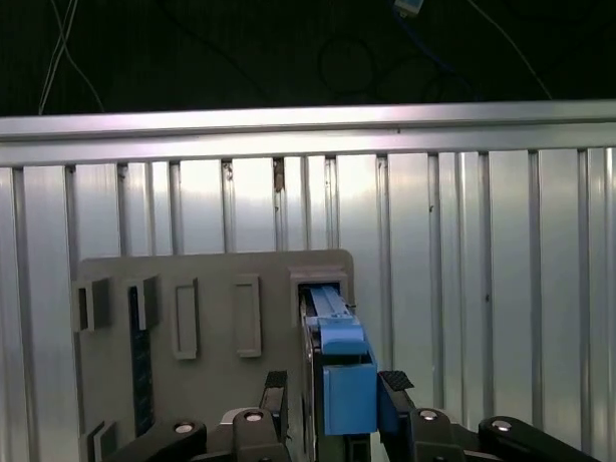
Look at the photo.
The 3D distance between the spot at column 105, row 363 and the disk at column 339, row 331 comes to 22.4 centimetres.
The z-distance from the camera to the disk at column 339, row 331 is 15.3 centimetres.
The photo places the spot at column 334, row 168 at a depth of 30.9 centimetres.
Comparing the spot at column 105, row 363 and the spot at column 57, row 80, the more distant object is the spot at column 57, row 80.
